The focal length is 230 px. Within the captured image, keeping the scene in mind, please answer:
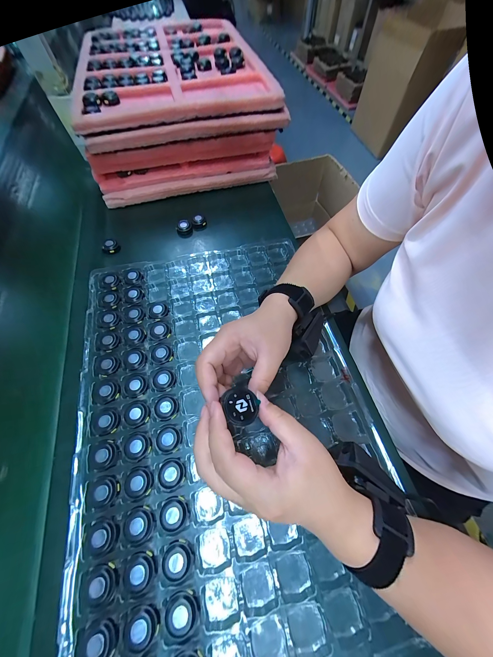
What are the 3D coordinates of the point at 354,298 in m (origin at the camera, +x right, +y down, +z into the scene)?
(0.253, -0.071, 0.540)

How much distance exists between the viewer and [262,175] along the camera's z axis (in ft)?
1.696

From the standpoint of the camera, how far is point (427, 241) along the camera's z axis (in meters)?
0.223

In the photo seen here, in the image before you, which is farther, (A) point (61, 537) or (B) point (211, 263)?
(B) point (211, 263)

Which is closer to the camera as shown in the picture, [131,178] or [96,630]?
[96,630]

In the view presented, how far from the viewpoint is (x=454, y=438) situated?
228mm

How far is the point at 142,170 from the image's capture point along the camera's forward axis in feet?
1.553

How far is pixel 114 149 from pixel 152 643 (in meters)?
0.664

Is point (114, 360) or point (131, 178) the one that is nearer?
point (114, 360)

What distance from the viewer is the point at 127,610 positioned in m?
0.210

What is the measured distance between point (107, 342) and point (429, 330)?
397 mm

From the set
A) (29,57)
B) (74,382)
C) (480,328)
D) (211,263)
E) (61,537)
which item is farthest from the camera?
(29,57)

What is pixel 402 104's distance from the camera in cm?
153.2

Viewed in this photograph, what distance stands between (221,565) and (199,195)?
2.004ft

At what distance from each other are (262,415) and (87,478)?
0.727 ft

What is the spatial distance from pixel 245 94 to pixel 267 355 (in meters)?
0.575

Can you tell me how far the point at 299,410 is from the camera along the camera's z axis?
0.990 ft

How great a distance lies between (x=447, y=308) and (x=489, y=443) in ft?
0.402

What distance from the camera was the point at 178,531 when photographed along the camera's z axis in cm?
23.7

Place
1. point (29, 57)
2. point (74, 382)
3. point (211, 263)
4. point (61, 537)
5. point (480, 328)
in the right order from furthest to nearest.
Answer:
point (29, 57) → point (211, 263) → point (74, 382) → point (61, 537) → point (480, 328)

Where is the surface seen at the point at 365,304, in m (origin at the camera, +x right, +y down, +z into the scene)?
(0.267, -0.055, 0.517)

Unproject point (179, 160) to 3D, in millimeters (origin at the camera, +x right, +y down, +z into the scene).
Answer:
(-136, -339, 465)

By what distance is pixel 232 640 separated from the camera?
0.204 meters
